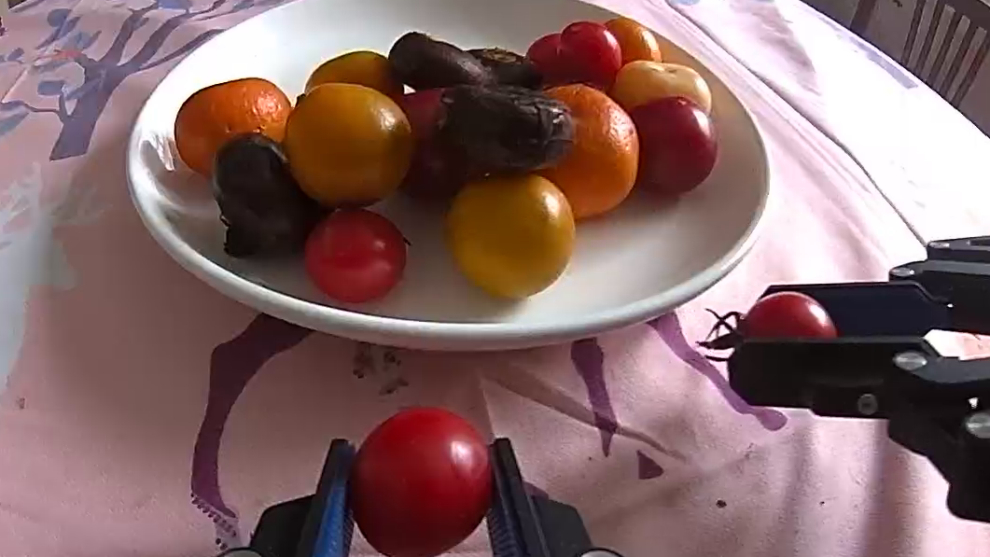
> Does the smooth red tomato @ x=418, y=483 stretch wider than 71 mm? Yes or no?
No.
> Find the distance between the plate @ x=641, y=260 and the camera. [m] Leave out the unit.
0.186
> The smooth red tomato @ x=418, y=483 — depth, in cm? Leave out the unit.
10.1
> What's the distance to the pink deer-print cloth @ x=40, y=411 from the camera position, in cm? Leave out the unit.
15.4
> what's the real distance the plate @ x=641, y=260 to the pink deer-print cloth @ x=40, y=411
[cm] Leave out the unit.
20.7
